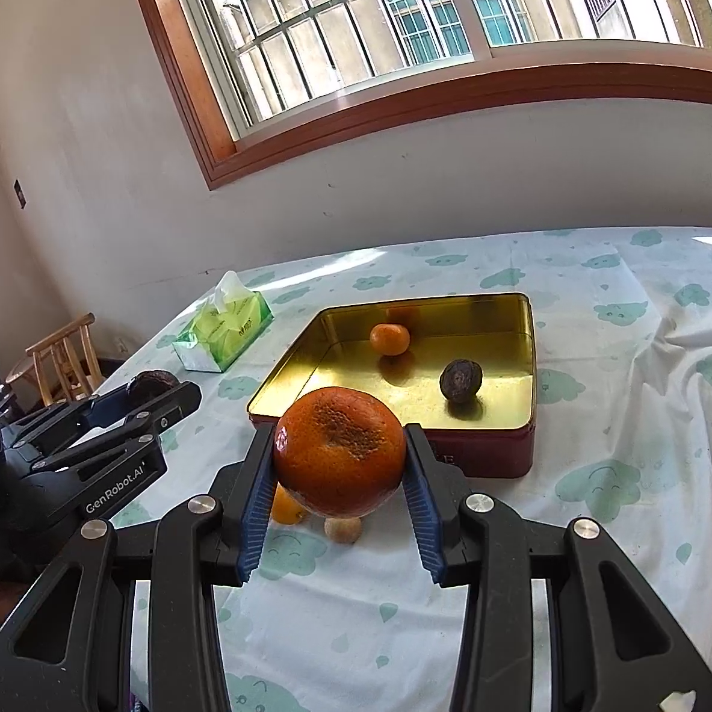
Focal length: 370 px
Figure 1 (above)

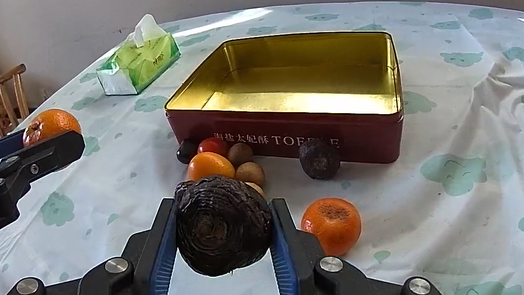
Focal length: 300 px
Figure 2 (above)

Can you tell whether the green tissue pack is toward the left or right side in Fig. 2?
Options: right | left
left
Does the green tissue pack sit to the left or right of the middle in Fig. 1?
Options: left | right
left
